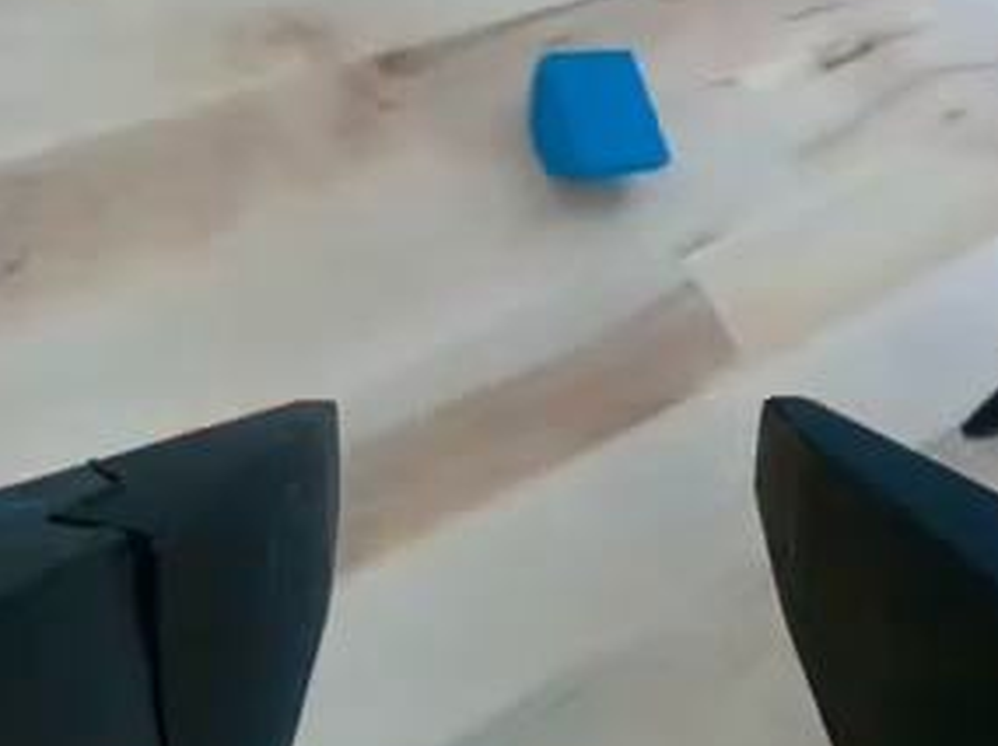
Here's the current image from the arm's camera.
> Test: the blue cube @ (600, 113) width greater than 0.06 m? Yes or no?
No.
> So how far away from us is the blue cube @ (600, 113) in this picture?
13 in from the camera.
